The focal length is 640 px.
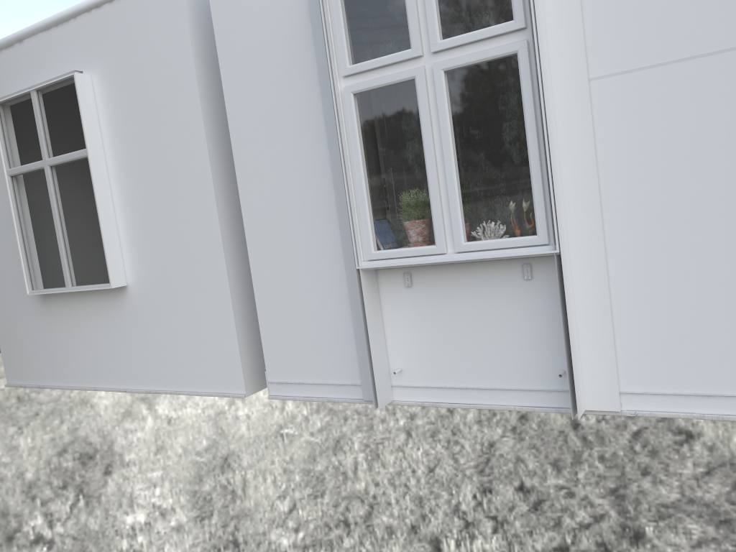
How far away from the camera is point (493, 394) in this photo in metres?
3.34

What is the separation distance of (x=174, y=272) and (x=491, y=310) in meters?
2.28

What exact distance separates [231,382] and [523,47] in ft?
9.11

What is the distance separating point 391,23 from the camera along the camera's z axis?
3.19 metres

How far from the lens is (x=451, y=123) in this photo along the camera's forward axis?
3114mm

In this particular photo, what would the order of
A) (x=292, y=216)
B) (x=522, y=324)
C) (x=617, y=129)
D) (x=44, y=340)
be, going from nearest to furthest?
(x=617, y=129) → (x=522, y=324) → (x=292, y=216) → (x=44, y=340)

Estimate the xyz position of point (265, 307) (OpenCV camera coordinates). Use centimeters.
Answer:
(-65, 22, 404)

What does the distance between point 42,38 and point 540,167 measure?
12.8 feet

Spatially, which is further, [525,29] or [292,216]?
[292,216]

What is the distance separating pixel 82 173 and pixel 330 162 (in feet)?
13.0

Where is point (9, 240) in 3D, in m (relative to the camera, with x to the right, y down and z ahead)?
(-3.00, -0.28, 5.34)

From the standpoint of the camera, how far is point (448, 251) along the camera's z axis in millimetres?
3222

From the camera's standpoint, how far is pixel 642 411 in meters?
2.97

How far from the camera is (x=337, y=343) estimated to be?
3.80 metres

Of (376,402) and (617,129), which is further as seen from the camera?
(376,402)

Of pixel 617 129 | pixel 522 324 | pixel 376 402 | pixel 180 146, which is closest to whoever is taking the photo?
pixel 617 129

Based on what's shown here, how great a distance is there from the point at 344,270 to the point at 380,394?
0.74 meters

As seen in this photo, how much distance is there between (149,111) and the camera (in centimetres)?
429

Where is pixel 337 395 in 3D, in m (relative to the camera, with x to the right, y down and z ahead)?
(-0.18, 0.74, 3.86)

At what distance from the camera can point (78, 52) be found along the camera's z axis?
456 cm

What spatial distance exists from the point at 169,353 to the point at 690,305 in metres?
3.36

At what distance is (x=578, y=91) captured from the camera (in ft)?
9.45

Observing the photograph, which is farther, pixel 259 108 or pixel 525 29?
pixel 259 108
